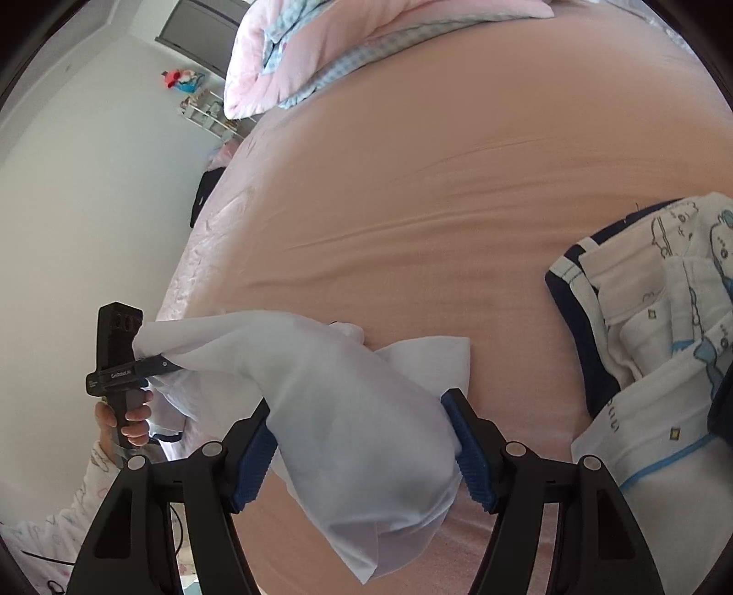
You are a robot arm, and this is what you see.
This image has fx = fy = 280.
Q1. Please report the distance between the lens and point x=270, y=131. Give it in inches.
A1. 28.8

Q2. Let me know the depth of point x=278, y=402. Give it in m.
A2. 0.098

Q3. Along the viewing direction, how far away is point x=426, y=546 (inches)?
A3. 4.1

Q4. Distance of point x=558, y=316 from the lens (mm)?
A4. 110

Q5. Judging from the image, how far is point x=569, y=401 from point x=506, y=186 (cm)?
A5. 13.3

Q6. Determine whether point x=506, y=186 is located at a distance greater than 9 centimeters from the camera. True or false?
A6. True.

